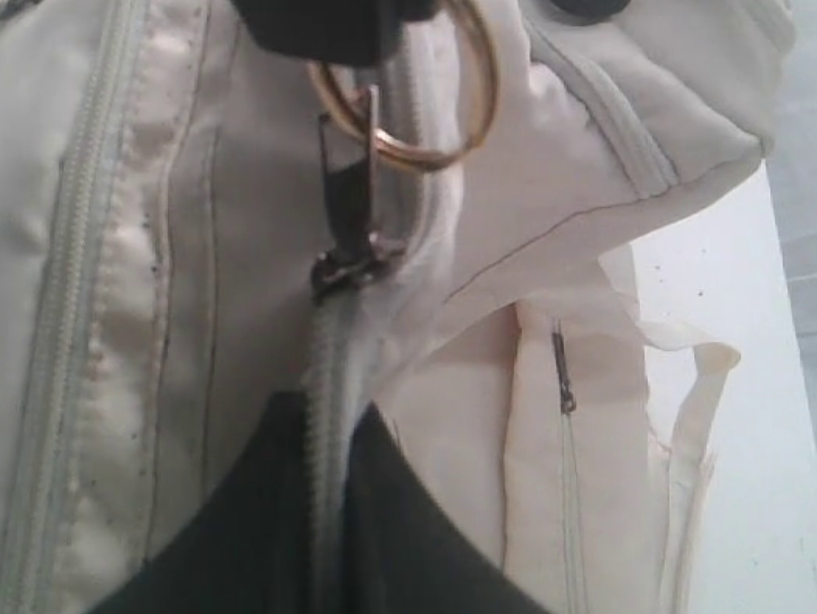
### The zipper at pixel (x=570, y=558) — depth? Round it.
~0.37 m

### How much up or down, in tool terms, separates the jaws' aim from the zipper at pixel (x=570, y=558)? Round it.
0.19 m down

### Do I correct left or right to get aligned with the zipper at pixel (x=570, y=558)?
right

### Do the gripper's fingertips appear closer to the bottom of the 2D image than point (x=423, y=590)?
no

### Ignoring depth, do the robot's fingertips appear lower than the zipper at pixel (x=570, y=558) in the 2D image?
no

